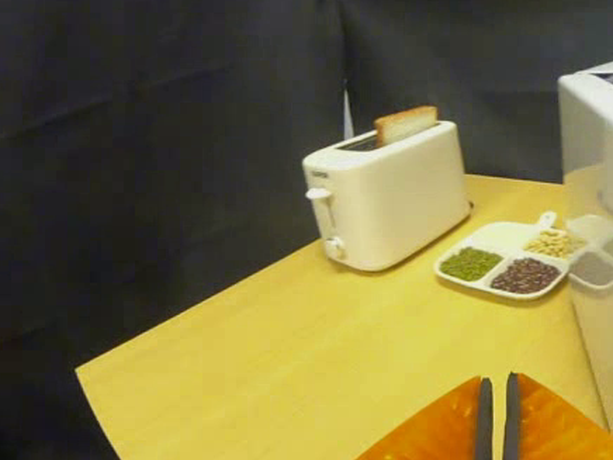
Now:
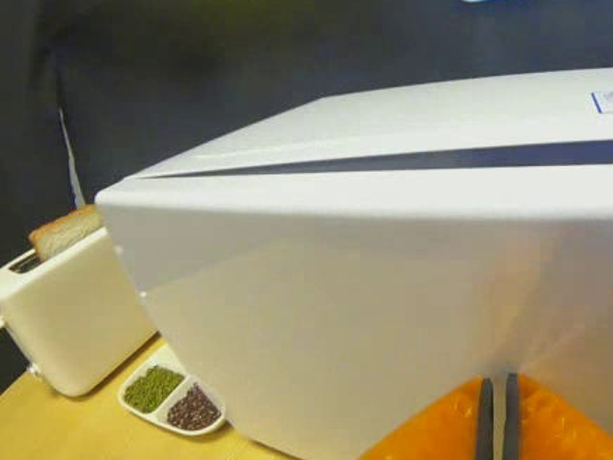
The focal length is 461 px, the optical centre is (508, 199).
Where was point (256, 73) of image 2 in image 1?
[571, 28]
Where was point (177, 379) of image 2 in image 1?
[495, 257]
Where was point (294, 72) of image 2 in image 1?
[608, 31]
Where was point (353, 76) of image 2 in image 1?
out of view
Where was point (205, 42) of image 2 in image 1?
out of view
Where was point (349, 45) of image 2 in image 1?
out of view
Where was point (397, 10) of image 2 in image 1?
out of view
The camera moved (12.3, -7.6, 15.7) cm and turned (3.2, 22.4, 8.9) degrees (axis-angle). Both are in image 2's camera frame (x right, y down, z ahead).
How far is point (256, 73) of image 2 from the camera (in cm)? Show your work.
In image 1: (571, 28)
Lens distortion: too large to triangulate
Depth by eye: about 54.7 cm
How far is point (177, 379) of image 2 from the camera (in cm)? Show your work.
In image 1: (495, 257)
Lens distortion: too large to triangulate
Depth by eye: about 33.7 cm
